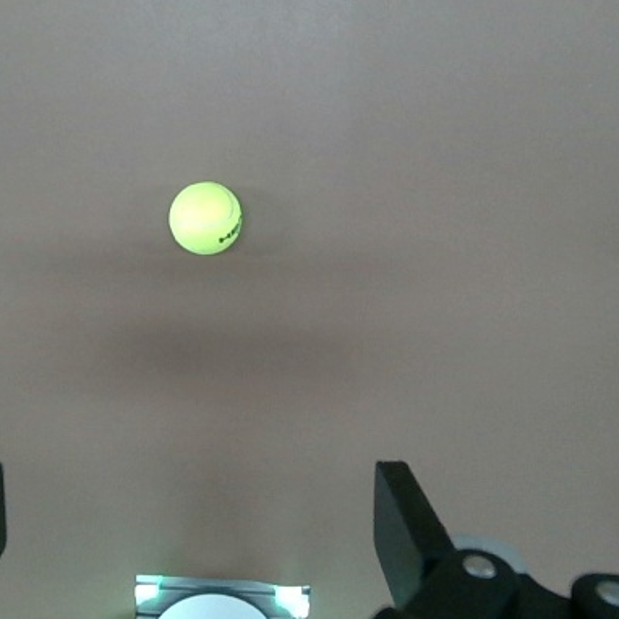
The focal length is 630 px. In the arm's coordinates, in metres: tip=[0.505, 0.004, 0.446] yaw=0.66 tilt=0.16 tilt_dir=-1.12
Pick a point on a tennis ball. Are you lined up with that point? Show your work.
Tennis ball: at (208, 217)
Where the gripper would land: (234, 195)
Error right in the image ≈ -0.022 m
Error up in the image ≈ -0.016 m
Image right, in the arm's axes = (cos(yaw), sin(yaw)) = (cos(0.66), sin(0.66)) = (0.790, 0.613)
Image up, in the arm's axes = (-sin(yaw), cos(yaw)) = (-0.613, 0.790)
Move = error right * image right + error up * image up = -0.022 * (0.790, 0.613) + (-0.016) * (-0.613, 0.790) = (-0.008, -0.026) m
Target = tip + move = (0.505, 0.004) + (-0.008, -0.026) = (0.497, -0.022) m
Length of the move = sqrt((-0.008)^2 + (-0.026)^2) = 0.027 m
Lined up (within 0.02 m)? 0.027 >= 0.02, so no
